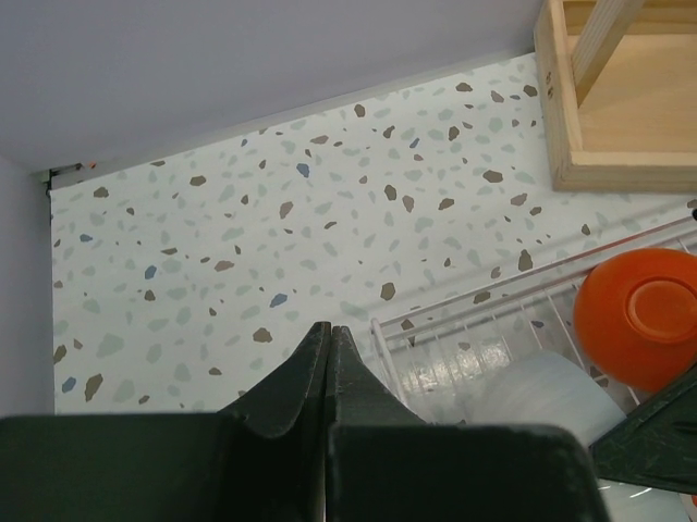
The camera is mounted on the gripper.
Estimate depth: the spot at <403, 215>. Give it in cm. ~45.2 cm
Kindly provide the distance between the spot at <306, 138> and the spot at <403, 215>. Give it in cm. ~15.3 cm
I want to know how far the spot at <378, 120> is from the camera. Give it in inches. ~19.7 in
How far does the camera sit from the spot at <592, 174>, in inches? ~16.3 in
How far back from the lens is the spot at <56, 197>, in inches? ~19.5 in
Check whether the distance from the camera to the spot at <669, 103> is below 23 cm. No
